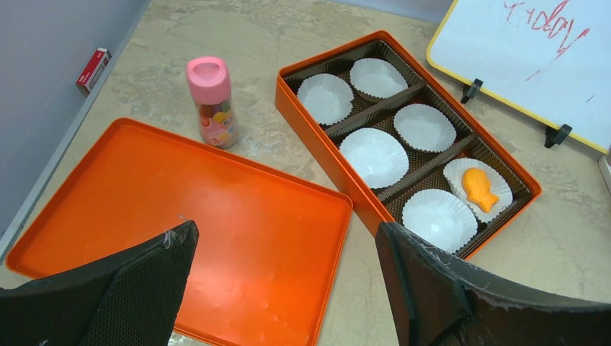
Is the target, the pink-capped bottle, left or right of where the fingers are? left
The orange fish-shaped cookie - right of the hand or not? yes
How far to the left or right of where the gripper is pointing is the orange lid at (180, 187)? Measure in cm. left: 14.9 cm
